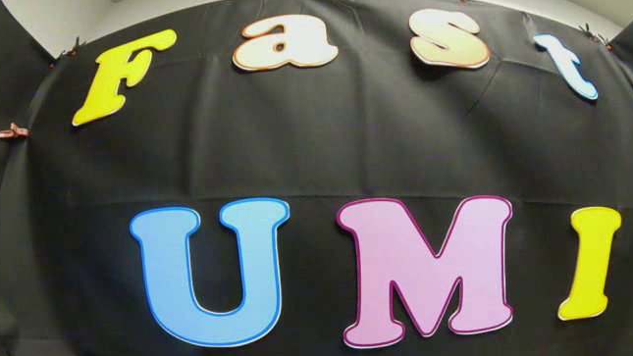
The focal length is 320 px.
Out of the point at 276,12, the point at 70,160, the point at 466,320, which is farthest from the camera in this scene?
the point at 276,12

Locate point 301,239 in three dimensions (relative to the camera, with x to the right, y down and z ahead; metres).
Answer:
(-0.027, 0.127, 0.559)

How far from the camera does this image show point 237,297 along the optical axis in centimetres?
52.8

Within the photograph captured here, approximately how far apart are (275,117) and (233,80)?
159 mm

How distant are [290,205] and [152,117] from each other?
40.7 cm

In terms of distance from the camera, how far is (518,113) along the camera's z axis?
605 mm

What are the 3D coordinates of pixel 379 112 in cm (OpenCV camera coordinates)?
(12.8, -16.1, 64.0)

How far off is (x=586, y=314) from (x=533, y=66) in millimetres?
736

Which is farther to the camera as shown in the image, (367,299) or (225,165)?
(225,165)

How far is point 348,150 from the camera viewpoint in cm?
61.1

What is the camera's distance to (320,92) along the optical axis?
2.166 feet

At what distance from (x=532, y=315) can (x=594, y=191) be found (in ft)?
1.21

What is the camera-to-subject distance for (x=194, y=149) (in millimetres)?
618

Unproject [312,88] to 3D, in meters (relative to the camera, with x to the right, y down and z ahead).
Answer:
(-0.010, -0.224, 0.664)

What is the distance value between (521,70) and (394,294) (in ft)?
2.34

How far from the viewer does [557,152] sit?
56.8cm

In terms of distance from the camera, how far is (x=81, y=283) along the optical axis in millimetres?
531

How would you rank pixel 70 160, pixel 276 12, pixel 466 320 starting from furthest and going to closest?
pixel 276 12, pixel 70 160, pixel 466 320

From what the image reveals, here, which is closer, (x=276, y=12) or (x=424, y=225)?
(x=424, y=225)

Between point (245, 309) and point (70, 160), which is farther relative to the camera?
point (70, 160)

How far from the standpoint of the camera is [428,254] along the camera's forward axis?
534mm

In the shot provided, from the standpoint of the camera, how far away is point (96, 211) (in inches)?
22.79

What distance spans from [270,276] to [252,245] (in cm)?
7.2
